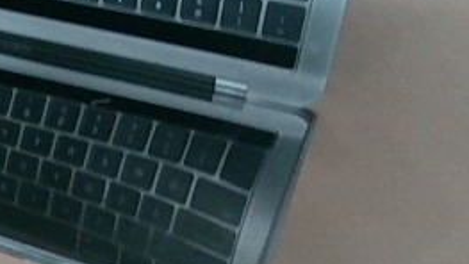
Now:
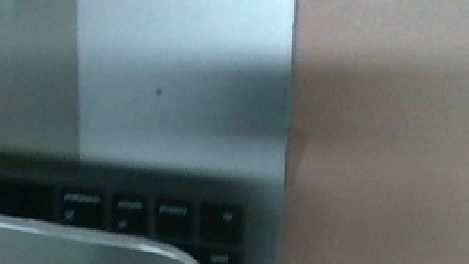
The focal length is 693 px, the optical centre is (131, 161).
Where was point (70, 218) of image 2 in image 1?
out of view
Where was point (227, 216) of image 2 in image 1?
out of view
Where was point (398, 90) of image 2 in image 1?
out of view
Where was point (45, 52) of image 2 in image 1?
out of view
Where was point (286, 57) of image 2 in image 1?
out of view
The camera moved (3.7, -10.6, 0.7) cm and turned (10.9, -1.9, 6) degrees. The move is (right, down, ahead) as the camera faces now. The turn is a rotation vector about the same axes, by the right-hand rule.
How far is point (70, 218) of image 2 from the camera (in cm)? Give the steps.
Same point in image 1: out of view, so can't triangulate
Depth ≈ 29.6 cm
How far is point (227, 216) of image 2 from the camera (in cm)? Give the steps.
Same point in image 1: out of view, so can't triangulate
Depth ≈ 27.4 cm
